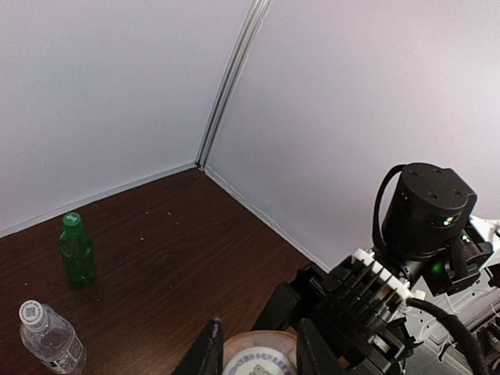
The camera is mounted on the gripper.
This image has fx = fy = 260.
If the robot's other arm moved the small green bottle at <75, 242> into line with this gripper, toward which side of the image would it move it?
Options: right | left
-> right
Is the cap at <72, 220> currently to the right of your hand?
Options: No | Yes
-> No
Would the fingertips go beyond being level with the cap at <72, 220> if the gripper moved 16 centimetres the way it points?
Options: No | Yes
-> No
